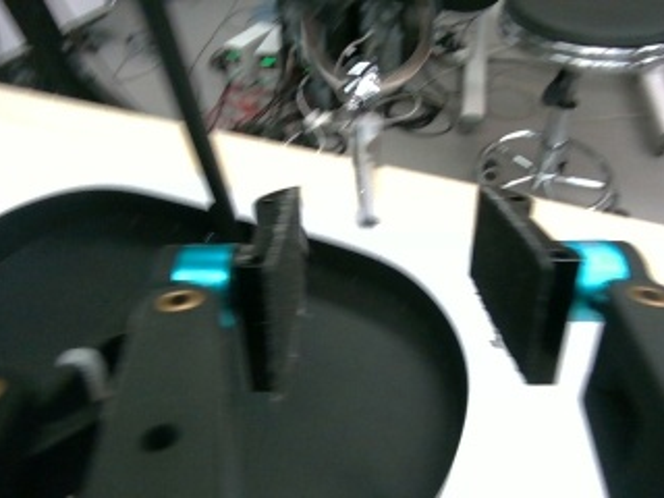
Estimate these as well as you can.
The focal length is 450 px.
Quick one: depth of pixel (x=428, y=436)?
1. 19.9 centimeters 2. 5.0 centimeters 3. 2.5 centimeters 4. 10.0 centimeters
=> 1. 19.9 centimeters
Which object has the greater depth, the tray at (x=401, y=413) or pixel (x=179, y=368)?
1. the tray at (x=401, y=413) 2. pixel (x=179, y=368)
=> 1. the tray at (x=401, y=413)
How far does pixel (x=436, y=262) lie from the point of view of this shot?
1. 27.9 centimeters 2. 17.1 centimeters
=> 1. 27.9 centimeters
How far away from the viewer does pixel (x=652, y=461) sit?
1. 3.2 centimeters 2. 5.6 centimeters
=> 2. 5.6 centimeters
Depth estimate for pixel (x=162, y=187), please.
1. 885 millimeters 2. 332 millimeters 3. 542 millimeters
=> 2. 332 millimeters
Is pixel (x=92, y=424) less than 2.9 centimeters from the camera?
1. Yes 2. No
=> 2. No
